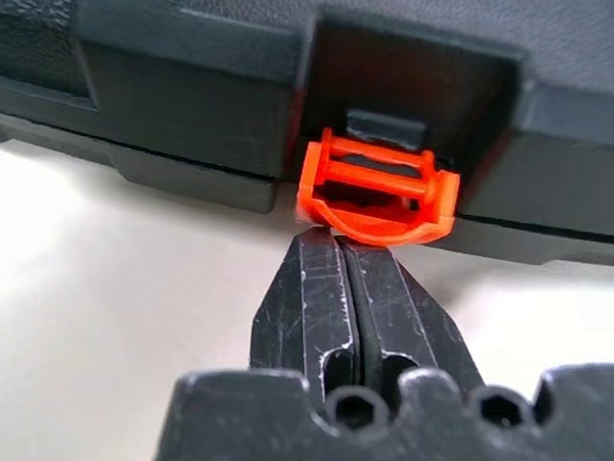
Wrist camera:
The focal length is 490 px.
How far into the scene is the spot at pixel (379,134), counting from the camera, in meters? 0.093 m
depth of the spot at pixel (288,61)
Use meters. 0.078 m
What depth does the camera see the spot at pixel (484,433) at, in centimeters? 4.4 cm
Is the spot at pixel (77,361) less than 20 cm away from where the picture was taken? Yes
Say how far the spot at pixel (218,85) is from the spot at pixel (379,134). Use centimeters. 3.1 cm
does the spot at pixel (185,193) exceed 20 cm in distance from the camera No
